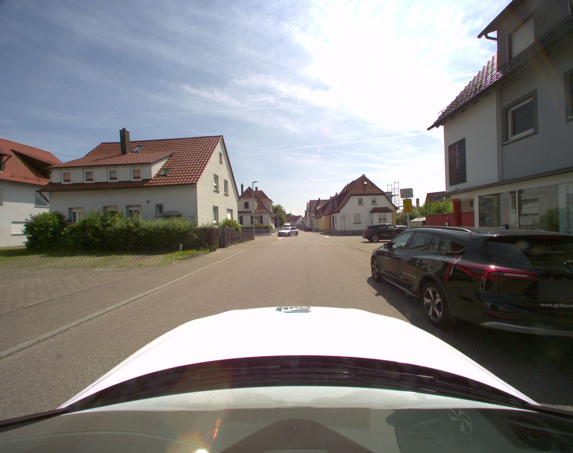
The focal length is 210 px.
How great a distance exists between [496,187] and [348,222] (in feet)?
81.9

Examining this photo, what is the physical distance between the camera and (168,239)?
12284 millimetres

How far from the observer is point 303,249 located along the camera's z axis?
1420 cm

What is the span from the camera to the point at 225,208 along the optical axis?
20.3 meters

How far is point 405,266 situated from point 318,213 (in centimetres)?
6149

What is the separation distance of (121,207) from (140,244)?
5061mm

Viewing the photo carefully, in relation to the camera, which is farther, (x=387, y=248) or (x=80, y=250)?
(x=80, y=250)

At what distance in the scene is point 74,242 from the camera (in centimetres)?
1242

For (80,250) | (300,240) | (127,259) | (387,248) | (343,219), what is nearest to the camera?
(387,248)

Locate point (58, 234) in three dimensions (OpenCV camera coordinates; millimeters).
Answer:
(-14251, 546, 13139)

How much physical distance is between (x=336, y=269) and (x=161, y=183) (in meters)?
13.6

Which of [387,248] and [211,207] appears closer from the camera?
[387,248]

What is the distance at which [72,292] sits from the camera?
5123mm

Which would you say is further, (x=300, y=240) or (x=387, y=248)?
(x=300, y=240)

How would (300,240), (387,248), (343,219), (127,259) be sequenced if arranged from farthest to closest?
(343,219) > (300,240) > (127,259) > (387,248)

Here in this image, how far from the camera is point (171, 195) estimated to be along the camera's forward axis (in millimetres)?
14973

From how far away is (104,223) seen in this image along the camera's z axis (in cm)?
1262

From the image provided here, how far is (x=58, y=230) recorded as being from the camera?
1326 cm

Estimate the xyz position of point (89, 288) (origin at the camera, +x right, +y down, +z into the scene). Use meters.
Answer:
(-4.98, 1.55, 5.30)

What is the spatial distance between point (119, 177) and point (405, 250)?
61.0ft

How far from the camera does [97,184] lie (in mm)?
15270

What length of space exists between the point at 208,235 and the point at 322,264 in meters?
7.36

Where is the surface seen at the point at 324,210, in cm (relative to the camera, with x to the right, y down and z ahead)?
(918, -402, 5745)
